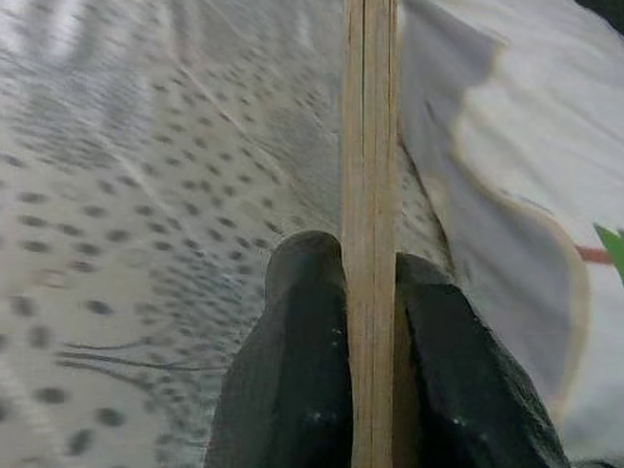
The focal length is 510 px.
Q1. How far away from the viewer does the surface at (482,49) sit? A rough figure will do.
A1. Roughly 16 inches.

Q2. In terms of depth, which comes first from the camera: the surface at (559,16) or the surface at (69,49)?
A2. The surface at (69,49).

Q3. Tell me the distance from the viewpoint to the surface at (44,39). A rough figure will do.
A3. Roughly 11 inches.

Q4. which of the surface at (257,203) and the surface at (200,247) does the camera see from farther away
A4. The surface at (257,203).

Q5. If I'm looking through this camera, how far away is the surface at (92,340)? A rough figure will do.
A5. Roughly 7 inches.

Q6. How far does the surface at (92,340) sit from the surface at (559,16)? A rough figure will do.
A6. Roughly 18 inches.

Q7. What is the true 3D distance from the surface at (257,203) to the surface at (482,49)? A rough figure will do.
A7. Roughly 10 inches.

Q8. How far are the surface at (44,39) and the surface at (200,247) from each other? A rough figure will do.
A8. Roughly 6 inches.

